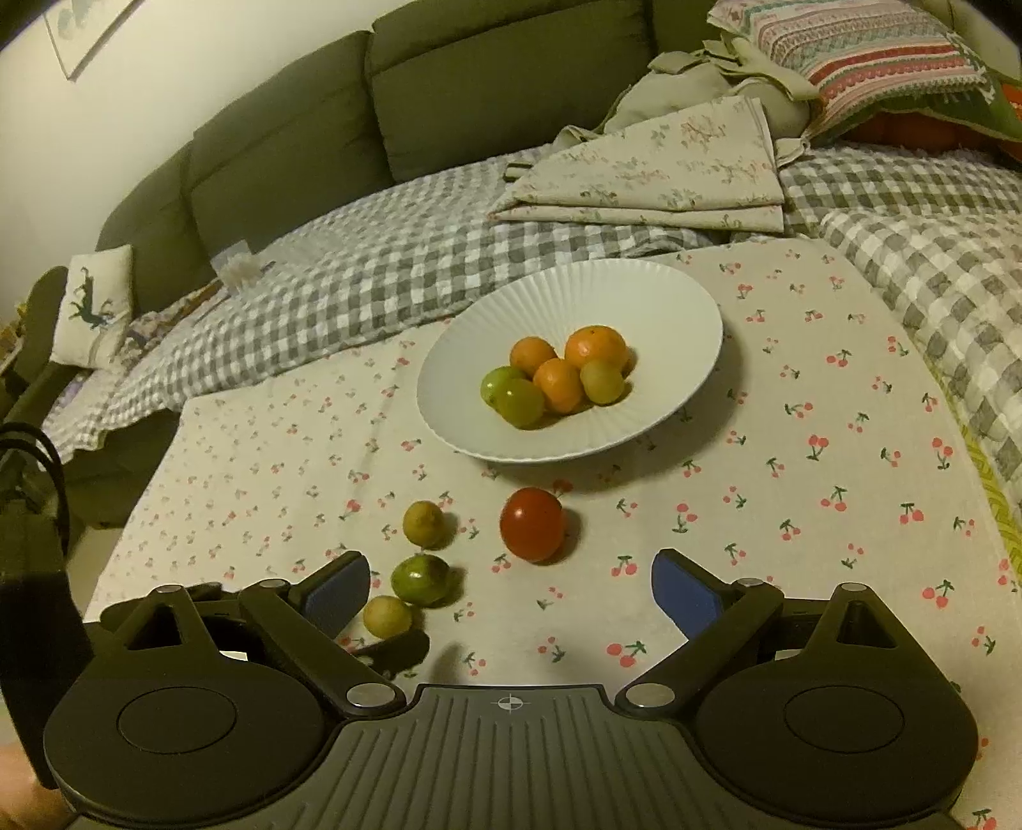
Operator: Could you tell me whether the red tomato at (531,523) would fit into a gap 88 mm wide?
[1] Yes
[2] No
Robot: [1] Yes
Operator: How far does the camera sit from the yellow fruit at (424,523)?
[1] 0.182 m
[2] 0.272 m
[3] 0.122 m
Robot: [2] 0.272 m
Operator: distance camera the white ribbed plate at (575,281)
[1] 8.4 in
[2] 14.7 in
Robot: [2] 14.7 in
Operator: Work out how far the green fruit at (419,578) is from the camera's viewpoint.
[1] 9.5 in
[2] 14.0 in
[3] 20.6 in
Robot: [1] 9.5 in
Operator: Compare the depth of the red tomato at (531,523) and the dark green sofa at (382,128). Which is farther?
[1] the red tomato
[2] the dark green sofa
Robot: [2] the dark green sofa
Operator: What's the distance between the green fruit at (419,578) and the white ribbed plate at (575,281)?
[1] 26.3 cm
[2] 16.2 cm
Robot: [1] 26.3 cm
